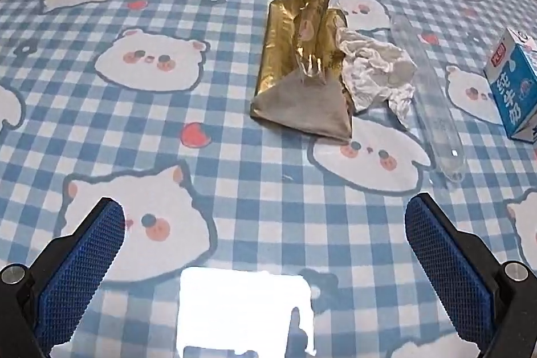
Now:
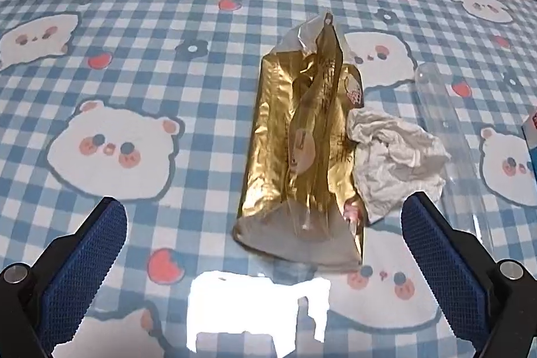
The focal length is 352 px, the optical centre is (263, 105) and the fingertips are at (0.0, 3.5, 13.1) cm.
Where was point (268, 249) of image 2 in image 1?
[278, 120]
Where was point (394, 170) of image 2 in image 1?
[373, 75]
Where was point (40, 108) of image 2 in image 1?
[86, 34]
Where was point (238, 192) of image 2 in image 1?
[253, 87]
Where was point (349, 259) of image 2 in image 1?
[341, 129]
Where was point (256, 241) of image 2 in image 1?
[268, 114]
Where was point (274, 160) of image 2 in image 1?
[281, 65]
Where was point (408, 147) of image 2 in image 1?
[383, 60]
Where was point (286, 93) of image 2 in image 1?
[289, 25]
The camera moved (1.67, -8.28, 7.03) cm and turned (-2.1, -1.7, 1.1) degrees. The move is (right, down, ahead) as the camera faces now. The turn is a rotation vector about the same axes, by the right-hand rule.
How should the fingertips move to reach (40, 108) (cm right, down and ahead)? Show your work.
In image 1: (86, 34)
Lens distortion: too large to triangulate
Estimated depth ~ 25.4 cm
Right of the camera ~ -18.8 cm
Down from the camera ~ 0.2 cm
Offset = (right, down, depth) - fingertips = (-18.8, 0.2, 25.4) - (0.0, 3.5, 13.1) = (-18.8, -3.3, 12.3) cm
If I closed now, would that point be between the fingertips? no
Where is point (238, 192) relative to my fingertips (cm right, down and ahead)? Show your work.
In image 1: (253, 87)
Lens distortion: small
Corrected for the turn = (253, 87) rotated by (2.1, 1.7, -1.1) degrees = (263, 74)
Shift in y = 74 - 192 = -118 px
Pixels from centre = 74 - 105 = -31 px
Depth = (focal length * move down - pixels from centre * move ahead) / shift = (352 * (-8.28) - (-31) * 7.03) / (-118) = (-2914.56 - (-217.93)) / (-118) = -2696.63 / (-118) = 22.9 cm
Right of the camera ~ -1.6 cm
Down from the camera ~ 5.8 cm
Offset = (right, down, depth) - fingertips = (-1.6, 5.8, 22.9) - (0.0, 3.5, 13.1) = (-1.6, 2.3, 9.8) cm
If I closed now, would that point be between the fingertips? no
